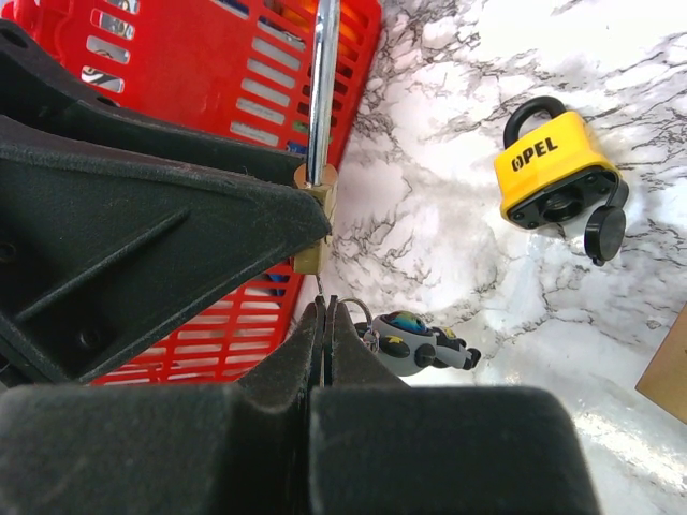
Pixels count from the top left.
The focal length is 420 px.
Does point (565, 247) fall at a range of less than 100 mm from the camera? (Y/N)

N

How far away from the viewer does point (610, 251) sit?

I'd estimate 171 mm.

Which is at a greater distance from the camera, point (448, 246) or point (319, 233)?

Point (448, 246) is further away.

